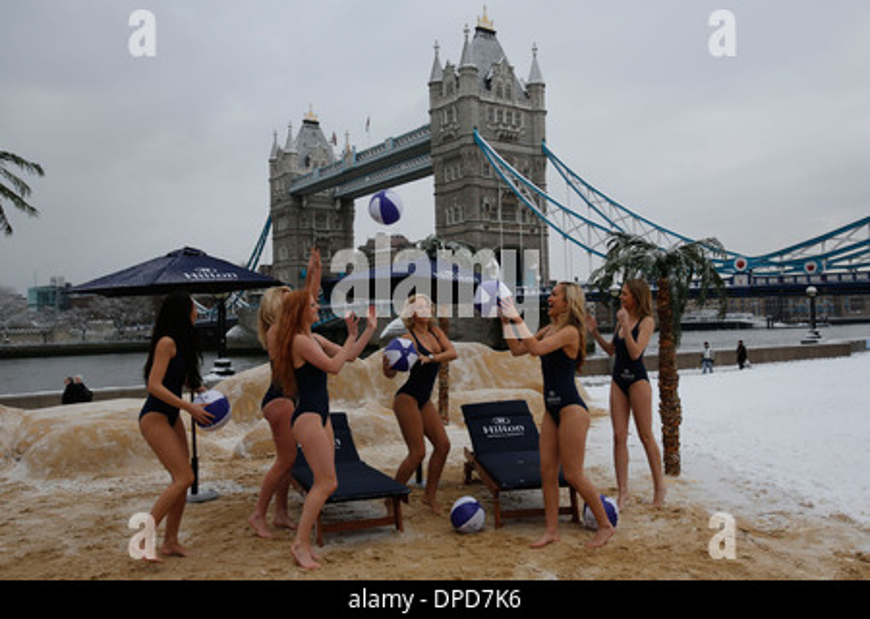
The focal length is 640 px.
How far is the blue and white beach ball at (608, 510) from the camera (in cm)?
505.1
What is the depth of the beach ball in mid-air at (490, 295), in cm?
488.3
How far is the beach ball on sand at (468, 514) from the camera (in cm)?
506.6
